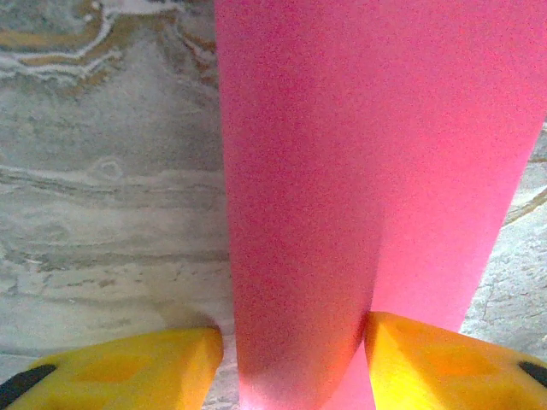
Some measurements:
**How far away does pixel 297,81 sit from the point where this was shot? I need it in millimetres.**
59mm

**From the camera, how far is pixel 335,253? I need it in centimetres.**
8.0cm

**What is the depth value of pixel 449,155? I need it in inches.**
3.1in

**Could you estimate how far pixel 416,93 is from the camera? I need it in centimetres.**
6.7cm

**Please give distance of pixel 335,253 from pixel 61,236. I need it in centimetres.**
5.8cm

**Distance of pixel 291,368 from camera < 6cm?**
no

